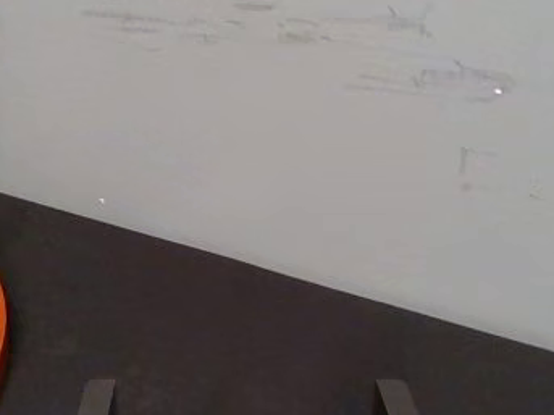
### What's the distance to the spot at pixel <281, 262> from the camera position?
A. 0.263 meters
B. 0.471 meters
B.

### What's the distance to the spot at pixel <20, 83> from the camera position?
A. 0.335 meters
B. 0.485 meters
B.

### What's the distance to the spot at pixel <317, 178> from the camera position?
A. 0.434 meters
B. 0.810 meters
A.

